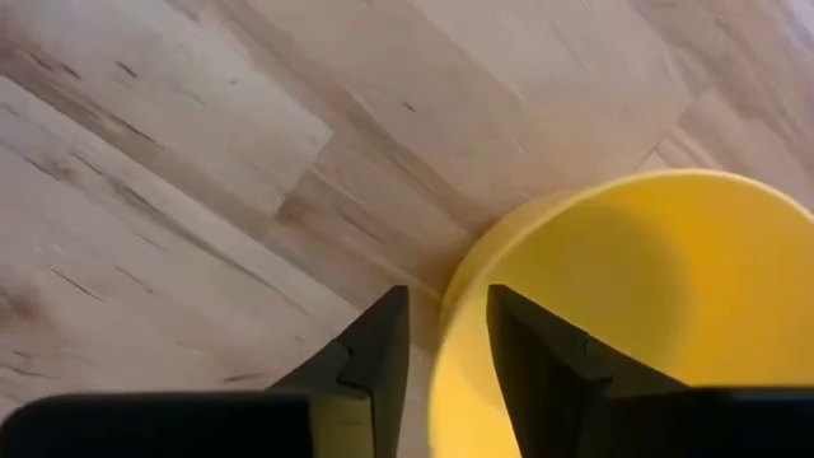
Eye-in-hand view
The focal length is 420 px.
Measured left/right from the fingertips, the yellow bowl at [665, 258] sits 8.0 centimetres right.
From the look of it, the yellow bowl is 14.7 centimetres from the camera.
